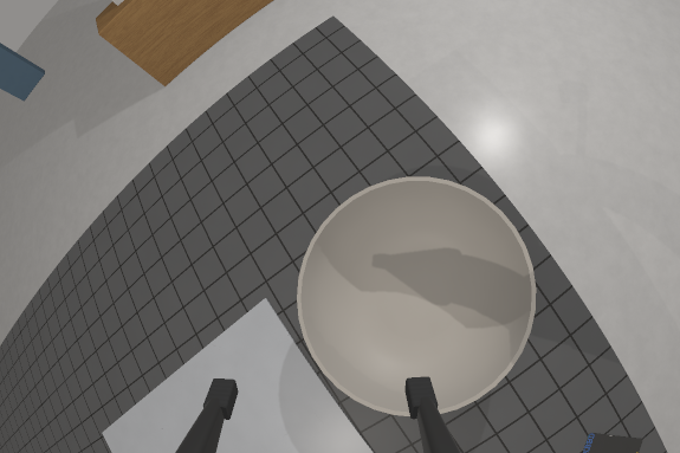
Input: How far past the fingertips, in the pointing direction, is pixel x=563, y=371?
Output: 7 cm
Input: How far left or right should I steer the arm to line up with the bowl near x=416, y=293?
Output: right by 7 cm
Input: Does pixel x=563, y=371 sit on the left-hand side of the gripper in this picture? Reply YES or NO.
Output: NO
